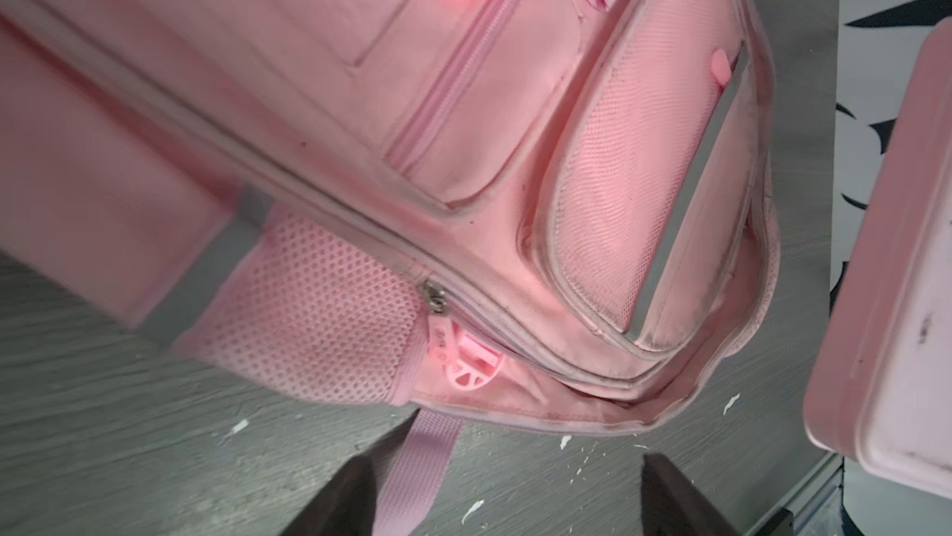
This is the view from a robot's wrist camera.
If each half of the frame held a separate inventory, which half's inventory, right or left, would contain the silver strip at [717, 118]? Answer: Right
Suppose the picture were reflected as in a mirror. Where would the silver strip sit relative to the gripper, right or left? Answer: Left
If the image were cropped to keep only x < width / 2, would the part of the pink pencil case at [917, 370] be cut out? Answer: Yes
